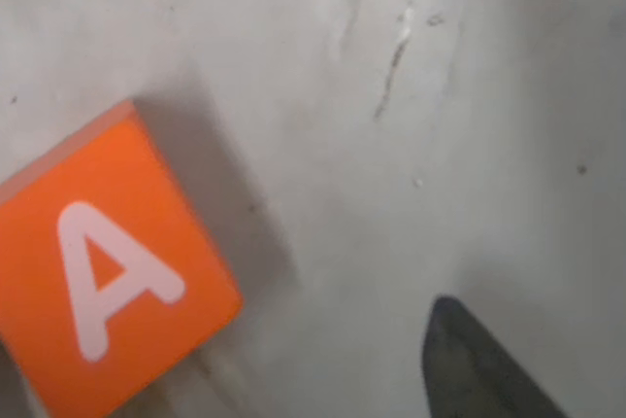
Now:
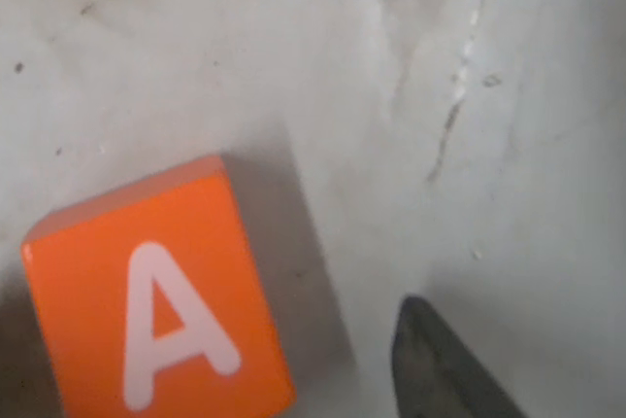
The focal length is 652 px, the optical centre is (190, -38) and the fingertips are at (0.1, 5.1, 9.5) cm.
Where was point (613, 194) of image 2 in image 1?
[541, 122]
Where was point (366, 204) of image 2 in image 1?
[316, 139]
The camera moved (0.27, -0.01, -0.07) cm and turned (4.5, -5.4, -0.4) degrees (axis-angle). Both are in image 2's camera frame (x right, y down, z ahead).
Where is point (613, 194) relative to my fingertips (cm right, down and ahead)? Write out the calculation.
In image 1: (541, 122)
Lens distortion: small
Corrected for the turn = (541, 122) rotated by (-4.5, 5.4, 0.4) degrees = (633, 192)
Parallax in x = 633 - 613 = 20 px
Pixels from centre = 633 - 190 = 443 px
Depth = (focal length × move right - pixels from centre × move ahead) / parallax = (652 × 0.27 - 443 × (-0.07)) / 20 = (176.04 - (-31.01)) / 20 = 207.05 / 20 = 10.4 cm
Right of the camera ≈ 6.8 cm
Down from the camera ≈ 3.4 cm
Offset = (right, down, depth) - fingertips = (6.8, 3.4, 10.4) - (0.1, 5.1, 9.5) = (6.7, -1.7, 0.9) cm
If I closed now, would that point be between the fingertips? no
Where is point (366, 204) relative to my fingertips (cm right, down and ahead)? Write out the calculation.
In image 1: (316, 139)
Lens distortion: small
Corrected for the turn = (316, 139) rotated by (-4.5, 5.4, 0.4) degrees = (384, 201)
Parallax in x = 384 - 366 = 18 px
Pixels from centre = 384 - 190 = 194 px
Depth = (focal length × move right - pixels from centre × move ahead) / parallax = (652 × 0.27 - 194 × (-0.07)) / 18 = (176.04 - (-13.58)) / 18 = 189.62 / 18 = 10.5 cm
Right of the camera ≈ 2.9 cm
Down from the camera ≈ 3.7 cm
Offset = (right, down, depth) - fingertips = (2.9, 3.7, 10.5) - (0.1, 5.1, 9.5) = (2.8, -1.4, 1.0) cm
If I closed now, would that point be between the fingertips? no
